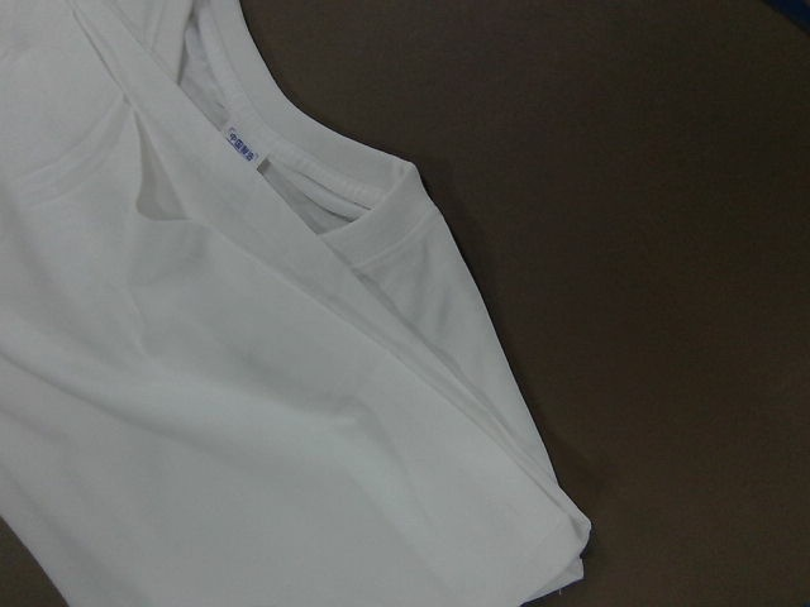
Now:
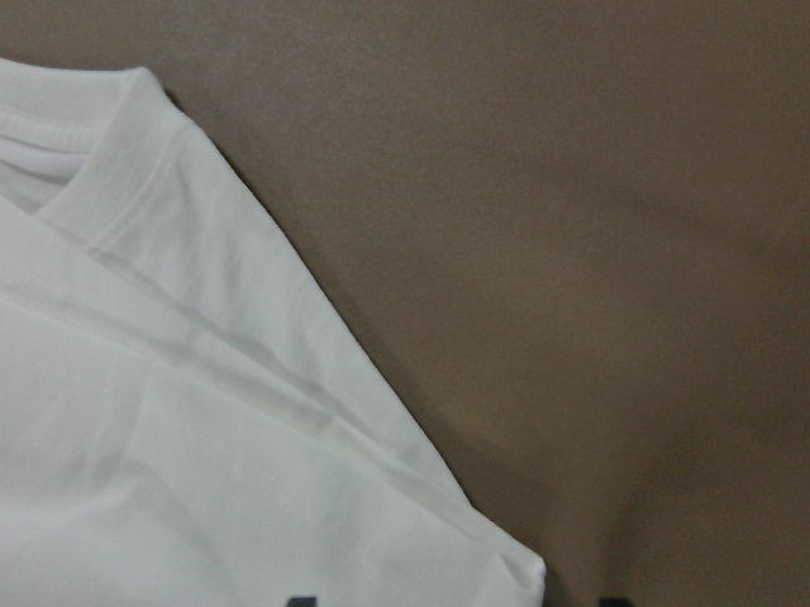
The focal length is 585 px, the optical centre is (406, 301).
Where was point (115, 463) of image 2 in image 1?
[350, 401]
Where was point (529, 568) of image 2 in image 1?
[583, 526]
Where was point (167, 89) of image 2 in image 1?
[423, 176]
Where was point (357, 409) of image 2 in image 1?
[505, 415]
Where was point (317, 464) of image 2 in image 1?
[473, 438]
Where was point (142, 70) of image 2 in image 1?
[411, 165]
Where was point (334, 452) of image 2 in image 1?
[486, 434]
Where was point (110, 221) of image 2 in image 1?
[371, 256]
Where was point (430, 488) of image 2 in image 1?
[538, 470]
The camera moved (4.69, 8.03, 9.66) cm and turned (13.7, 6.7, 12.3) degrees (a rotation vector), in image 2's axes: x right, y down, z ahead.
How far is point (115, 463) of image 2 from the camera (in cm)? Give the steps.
Same point in image 1: (350, 401)
Lens distortion: small
Without the rotation = (350, 401) rotated by (-13.7, -6.7, -12.3) degrees = (314, 575)
Disparity in x = 314 - 115 = 199 px
Pixels from centre = 314 - 406 = -92 px
Depth = (focal length * move right - pixels from centre * move ahead) / disparity = (585 * 4.69 - (-92) * 9.66) / 199 = (2743.65 - (-888.72)) / 199 = 3632.37 / 199 = 18.3 cm
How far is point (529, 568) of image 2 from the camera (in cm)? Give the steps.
Same point in image 1: (583, 526)
Lens distortion: small
Without the rotation = (583, 526) rotated by (-13.7, -6.7, -12.3) degrees = (590, 651)
Disparity in y = 651 - 568 = 83 px
Pixels from centre = 651 - 301 = 350 px
Depth = (focal length * move down - pixels from centre * move ahead) / disparity = (585 * 8.03 - 350 * 9.66) / 83 = (4697.55 - 3381) / 83 = 1316.55 / 83 = 15.9 cm
